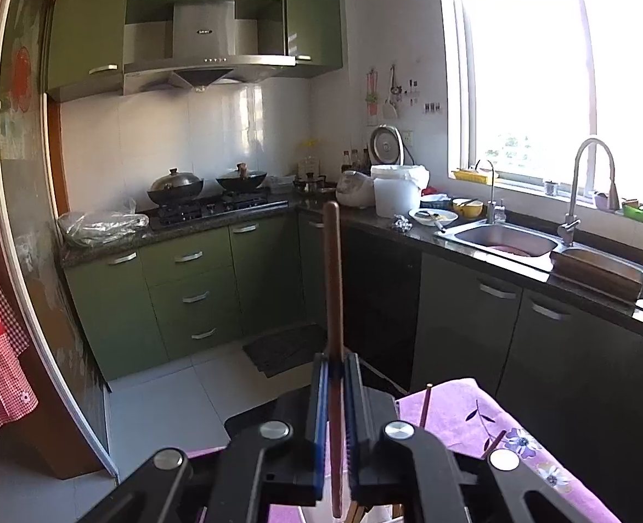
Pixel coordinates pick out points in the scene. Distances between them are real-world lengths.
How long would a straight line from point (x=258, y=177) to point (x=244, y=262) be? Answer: 49cm.
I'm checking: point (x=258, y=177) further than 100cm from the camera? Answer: Yes.
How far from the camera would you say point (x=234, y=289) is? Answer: 180cm.
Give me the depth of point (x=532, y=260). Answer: 89cm.
